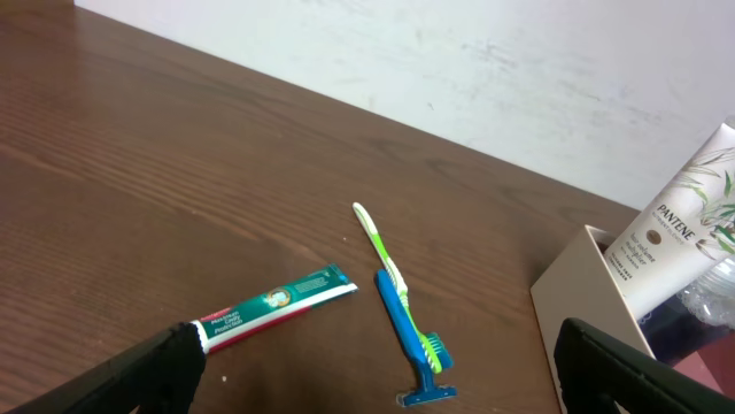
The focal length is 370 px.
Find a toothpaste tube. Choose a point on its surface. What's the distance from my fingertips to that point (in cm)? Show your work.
Where the fingertips would meet: pixel (367, 340), depth ≈ 9.5 cm
Toothpaste tube: pixel (246, 317), depth ≈ 23.9 cm
Forward = object depth - fingertip depth = 23.9 - 9.5 = 14.4 cm
Right of the fingertips ≈ -7.9 cm
Down from the fingertips ≈ 3.7 cm
Straight-line distance = √(forward² + right² + down²) = √(14.4² + (-7.9)² + 3.7²) = 16.8 cm
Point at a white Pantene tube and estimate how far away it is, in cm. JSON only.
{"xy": [678, 239], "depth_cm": 24.9}
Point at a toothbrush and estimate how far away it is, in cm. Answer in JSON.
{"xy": [434, 351], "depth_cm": 27.4}
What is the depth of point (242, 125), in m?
0.452
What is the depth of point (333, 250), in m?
0.338
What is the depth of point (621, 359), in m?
0.071
